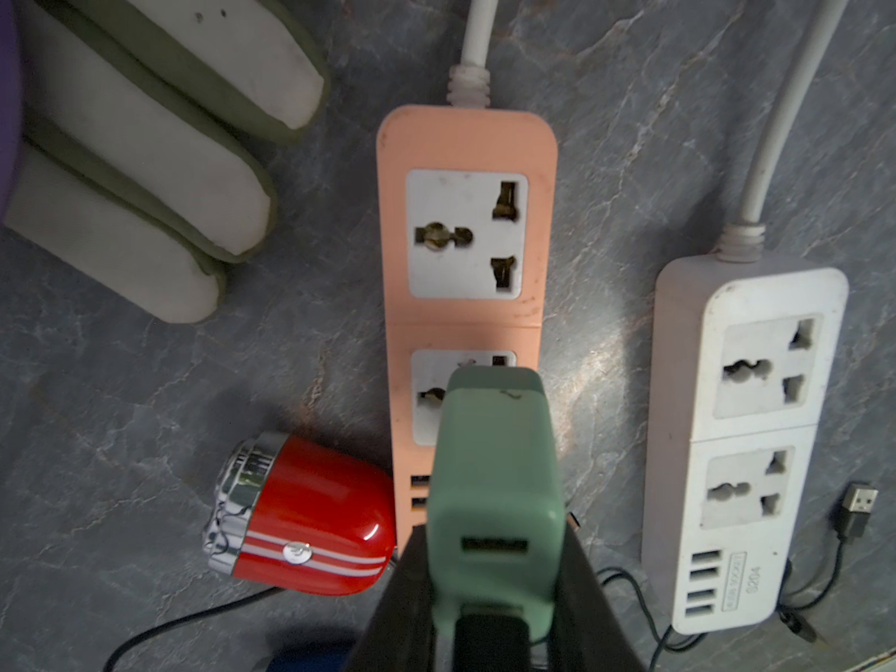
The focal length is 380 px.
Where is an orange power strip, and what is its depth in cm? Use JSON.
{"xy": [465, 145], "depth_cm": 9.5}
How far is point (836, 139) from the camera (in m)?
0.134
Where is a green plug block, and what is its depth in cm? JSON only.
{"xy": [491, 453], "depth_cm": 7.5}
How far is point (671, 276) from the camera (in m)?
0.137
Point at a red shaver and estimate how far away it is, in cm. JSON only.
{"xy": [312, 517], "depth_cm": 13.8}
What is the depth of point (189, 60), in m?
0.104
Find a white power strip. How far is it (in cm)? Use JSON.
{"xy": [748, 419], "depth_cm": 13.4}
